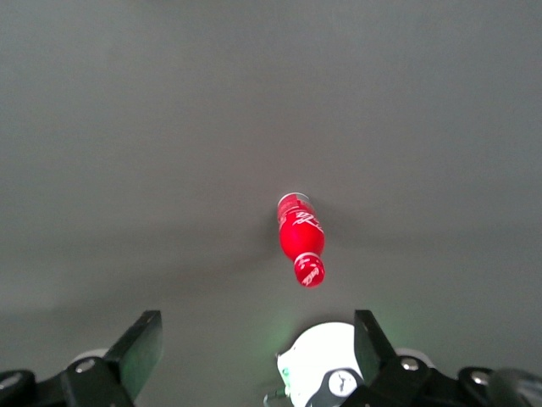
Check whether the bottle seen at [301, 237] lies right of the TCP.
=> yes
